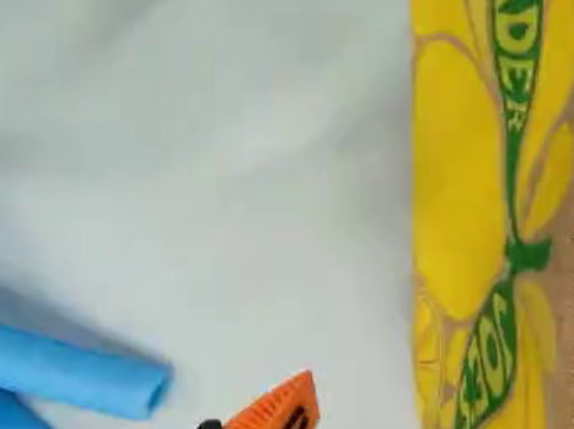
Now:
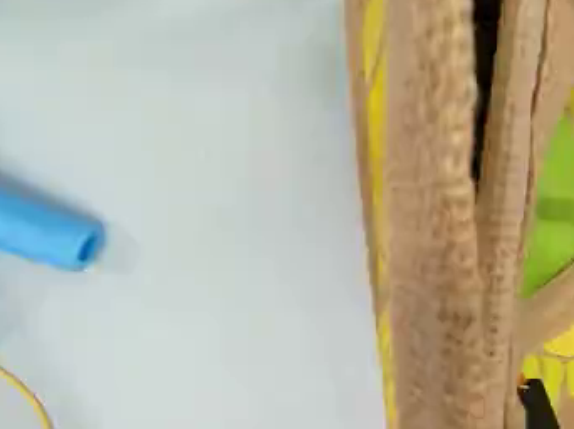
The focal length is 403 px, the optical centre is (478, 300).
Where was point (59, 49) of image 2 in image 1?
[133, 206]
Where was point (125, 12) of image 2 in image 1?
[193, 169]
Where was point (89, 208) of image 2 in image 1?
[161, 351]
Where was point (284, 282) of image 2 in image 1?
[346, 417]
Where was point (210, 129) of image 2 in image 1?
[274, 272]
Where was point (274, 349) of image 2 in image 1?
out of view
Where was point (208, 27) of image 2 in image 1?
[272, 177]
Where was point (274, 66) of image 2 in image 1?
[334, 208]
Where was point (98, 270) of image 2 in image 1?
[166, 411]
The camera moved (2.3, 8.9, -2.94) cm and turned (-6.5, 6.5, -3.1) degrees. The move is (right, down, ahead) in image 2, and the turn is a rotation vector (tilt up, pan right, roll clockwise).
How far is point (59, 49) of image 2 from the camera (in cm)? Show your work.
Match in image 1: (133, 206)
Lens distortion: too large to triangulate
Depth ≈ 38.0 cm
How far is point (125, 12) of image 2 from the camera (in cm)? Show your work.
Match in image 1: (193, 169)
Lens distortion: too large to triangulate
Depth ≈ 37.4 cm
